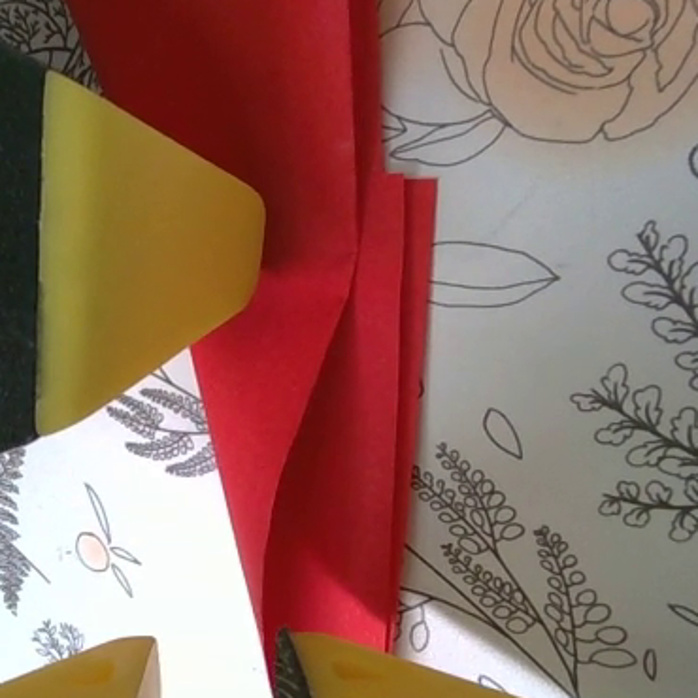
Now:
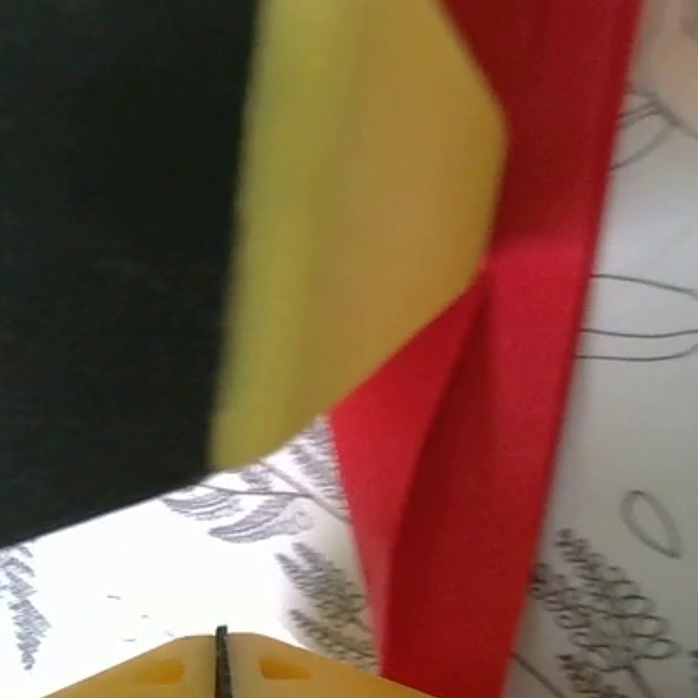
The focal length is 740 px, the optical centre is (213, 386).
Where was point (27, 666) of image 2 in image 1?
[11, 605]
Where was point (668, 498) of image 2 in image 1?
[514, 413]
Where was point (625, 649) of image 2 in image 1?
[488, 535]
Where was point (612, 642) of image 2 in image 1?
[479, 530]
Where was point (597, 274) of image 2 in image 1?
[457, 241]
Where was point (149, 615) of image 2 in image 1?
[118, 546]
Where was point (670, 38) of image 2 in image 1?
[501, 62]
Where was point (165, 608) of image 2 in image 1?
[130, 538]
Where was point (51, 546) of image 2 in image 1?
[31, 493]
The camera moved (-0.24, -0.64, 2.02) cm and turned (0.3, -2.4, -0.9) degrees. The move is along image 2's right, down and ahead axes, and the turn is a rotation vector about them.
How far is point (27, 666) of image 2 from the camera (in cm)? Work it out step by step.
Same point in image 1: (11, 605)
Lens distortion: small
With the camera's turn undone = (11, 605) rotated by (-0.3, 2.4, 0.9) degrees = (40, 604)
Parallax in y = 604 - 666 = -62 px
Pixels from centre = 604 - 386 = 218 px
Depth = (focal length * move down - pixels from centre * move ahead) / parallax = (740 * (-0.64) - 218 * 2.02) / (-62) = (-473.6 - 440.36) / (-62) = -913.96 / (-62) = 14.7 cm
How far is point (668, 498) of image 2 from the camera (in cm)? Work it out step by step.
Same point in image 1: (514, 413)
Lens distortion: small
With the camera's turn undone = (514, 413) rotated by (-0.3, 2.4, 0.9) degrees = (550, 422)
Parallax in x = 550 - 668 = -118 px
Pixels from centre = 550 - 213 = 337 px
Depth = (focal length * move right - pixels from centre * move ahead) / parallax = (740 * (-0.24) - 337 * 2.02) / (-118) = (-177.6 - 680.74) / (-118) = -858.34 / (-118) = 7.3 cm
